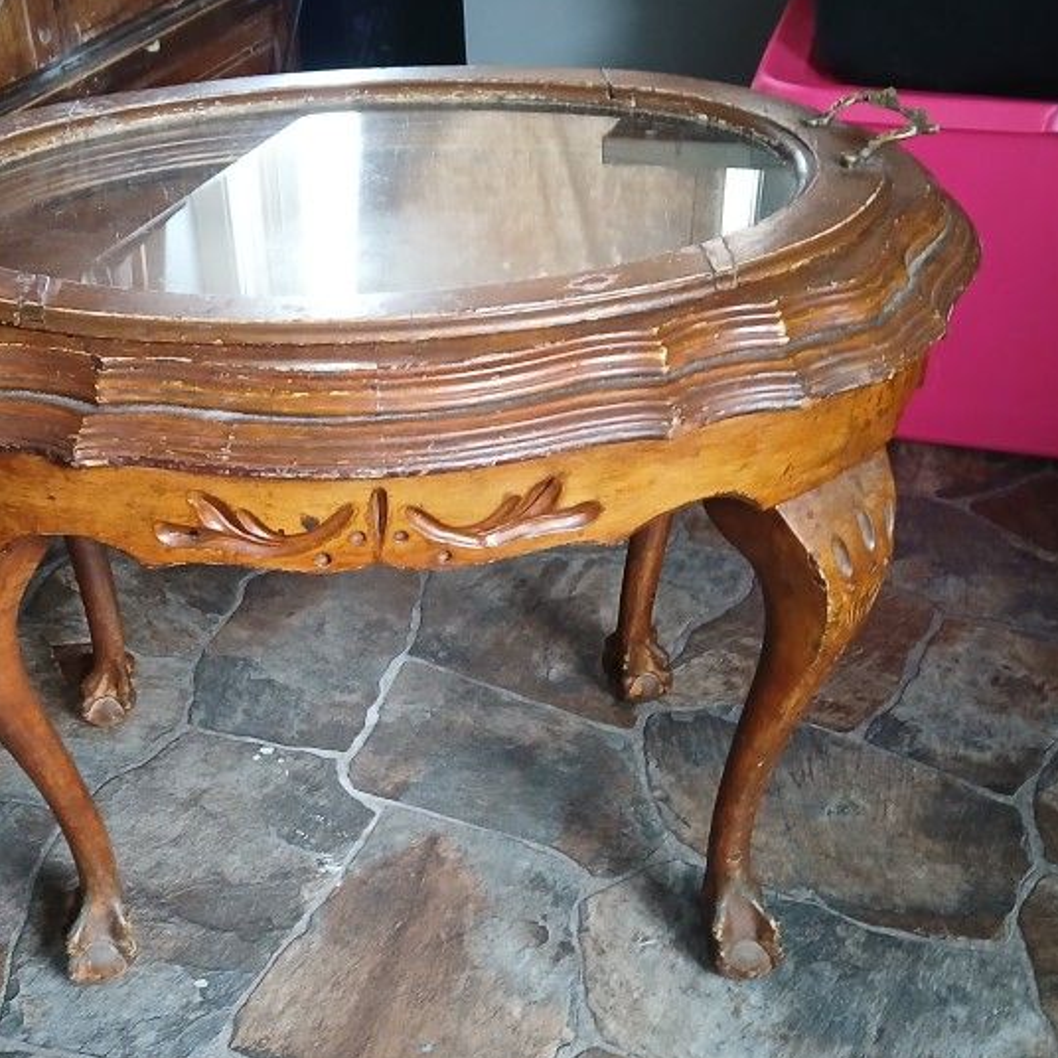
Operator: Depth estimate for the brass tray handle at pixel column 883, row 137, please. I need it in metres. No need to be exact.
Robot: Roughly 1.09 metres
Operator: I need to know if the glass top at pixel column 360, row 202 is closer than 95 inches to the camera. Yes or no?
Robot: Yes
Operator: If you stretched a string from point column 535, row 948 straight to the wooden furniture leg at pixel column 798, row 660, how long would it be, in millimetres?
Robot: Roughly 314 millimetres
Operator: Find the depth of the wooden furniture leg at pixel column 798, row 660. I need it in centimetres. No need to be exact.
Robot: Roughly 107 centimetres
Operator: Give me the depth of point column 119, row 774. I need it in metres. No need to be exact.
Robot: Roughly 1.47 metres
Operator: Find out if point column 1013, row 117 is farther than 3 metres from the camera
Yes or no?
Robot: No
